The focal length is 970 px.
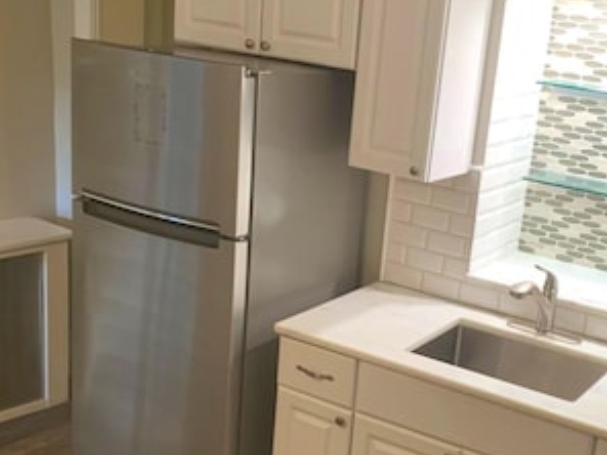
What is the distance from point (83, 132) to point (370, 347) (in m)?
1.13

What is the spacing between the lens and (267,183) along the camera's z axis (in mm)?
2892

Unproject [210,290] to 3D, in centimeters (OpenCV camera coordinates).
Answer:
(-27, 19, 291)

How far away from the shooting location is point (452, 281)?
3.22m

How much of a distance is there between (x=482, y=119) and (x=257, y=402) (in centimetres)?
113

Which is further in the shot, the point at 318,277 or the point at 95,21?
the point at 95,21

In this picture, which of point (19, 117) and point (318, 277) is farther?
point (19, 117)

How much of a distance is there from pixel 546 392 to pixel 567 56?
107 centimetres

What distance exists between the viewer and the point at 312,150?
9.92 ft

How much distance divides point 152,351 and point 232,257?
0.46m

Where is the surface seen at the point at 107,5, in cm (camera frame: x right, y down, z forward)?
(-80, -91, 420)

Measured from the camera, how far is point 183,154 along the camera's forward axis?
287cm

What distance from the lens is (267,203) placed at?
2.91 m

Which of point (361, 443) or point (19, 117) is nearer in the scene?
point (361, 443)

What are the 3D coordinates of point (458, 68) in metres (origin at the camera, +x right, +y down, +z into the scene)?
(0.46, -0.46, 2.86)

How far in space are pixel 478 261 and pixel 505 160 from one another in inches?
13.4

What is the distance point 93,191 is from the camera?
3130 millimetres

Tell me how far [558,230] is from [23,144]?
231 cm

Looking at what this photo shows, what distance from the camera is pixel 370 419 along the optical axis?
2.78m

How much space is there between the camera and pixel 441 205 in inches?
126

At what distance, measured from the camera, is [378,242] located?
3.37 meters
